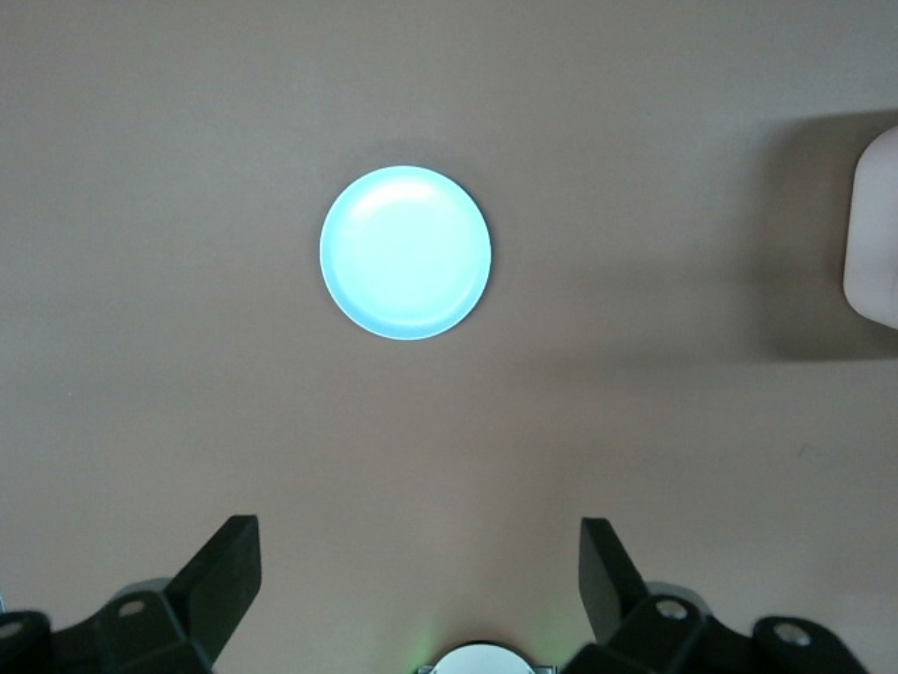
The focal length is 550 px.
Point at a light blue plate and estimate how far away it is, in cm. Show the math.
Position in the image: (407, 253)
Edge pixels: (405, 166), (405, 339)
Apparent size = 339 - 166 = 173 px
Actual size ≈ 18.3 cm
Distance from the camera = focal length * actual size / apparent size = 550 * 18.3 / 173 = 58.2 cm
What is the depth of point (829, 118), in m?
0.543
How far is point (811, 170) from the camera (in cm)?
55.6
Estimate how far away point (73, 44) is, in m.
0.568
